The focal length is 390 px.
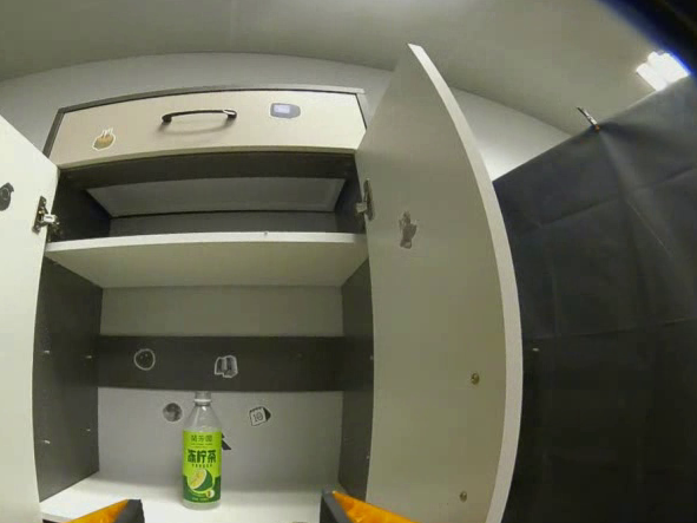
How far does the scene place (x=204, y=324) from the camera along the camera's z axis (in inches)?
26.07

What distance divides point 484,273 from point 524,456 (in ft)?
3.550

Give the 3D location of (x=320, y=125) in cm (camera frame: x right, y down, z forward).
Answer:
(-3.0, -25.1, 58.4)

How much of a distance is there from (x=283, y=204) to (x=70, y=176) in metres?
0.418

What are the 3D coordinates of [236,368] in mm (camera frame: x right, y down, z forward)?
(-203, 225, 647)

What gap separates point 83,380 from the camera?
509 mm

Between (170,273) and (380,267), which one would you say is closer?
(380,267)

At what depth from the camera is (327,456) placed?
630mm

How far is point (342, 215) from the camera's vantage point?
72.9 centimetres

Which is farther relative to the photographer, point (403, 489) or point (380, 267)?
point (380, 267)

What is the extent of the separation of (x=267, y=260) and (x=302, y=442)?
389 millimetres

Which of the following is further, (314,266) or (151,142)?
(314,266)

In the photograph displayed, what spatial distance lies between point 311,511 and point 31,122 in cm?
206.8

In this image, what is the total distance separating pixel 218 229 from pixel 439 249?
563 millimetres

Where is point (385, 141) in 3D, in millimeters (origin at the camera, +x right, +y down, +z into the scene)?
(54, -167, 446)

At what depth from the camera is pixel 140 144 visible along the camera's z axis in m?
0.499

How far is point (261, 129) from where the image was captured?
1.821 feet

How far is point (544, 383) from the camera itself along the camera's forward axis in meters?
1.017

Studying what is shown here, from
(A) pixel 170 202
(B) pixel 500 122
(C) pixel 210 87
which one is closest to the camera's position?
(C) pixel 210 87

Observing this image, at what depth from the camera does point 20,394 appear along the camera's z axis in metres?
0.312

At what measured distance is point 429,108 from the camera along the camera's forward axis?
12.83 inches

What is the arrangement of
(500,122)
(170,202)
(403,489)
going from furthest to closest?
(500,122) → (170,202) → (403,489)

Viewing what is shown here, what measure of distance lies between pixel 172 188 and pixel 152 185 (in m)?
0.038
